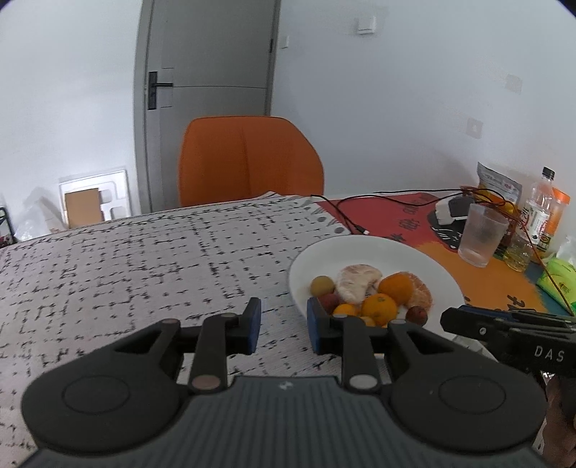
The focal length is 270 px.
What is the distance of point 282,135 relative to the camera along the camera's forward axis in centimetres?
82.2

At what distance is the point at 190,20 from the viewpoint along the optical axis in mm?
1104

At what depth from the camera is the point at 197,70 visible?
4.272 feet

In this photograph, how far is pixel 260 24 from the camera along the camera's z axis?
4.294 ft

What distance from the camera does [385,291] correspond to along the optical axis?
0.274 m

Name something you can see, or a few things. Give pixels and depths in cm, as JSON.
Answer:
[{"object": "tabletop", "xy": [144, 259], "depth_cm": 33.4}]

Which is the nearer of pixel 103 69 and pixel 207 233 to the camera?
pixel 207 233

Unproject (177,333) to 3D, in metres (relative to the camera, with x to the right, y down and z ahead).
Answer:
(-0.038, 0.033, 0.086)

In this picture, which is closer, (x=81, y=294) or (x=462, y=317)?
(x=462, y=317)

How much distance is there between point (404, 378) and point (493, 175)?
0.706 meters

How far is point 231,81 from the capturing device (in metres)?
1.438

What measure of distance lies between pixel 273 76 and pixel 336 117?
2.364 feet

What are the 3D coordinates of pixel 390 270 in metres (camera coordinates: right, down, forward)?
(0.140, 0.040, 0.341)

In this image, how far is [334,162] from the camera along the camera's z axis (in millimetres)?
1217

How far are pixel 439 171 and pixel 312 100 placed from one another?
0.801 metres

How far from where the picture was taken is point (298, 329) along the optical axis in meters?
0.263

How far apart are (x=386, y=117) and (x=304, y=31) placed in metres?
0.803

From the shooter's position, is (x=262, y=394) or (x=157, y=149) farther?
(x=157, y=149)
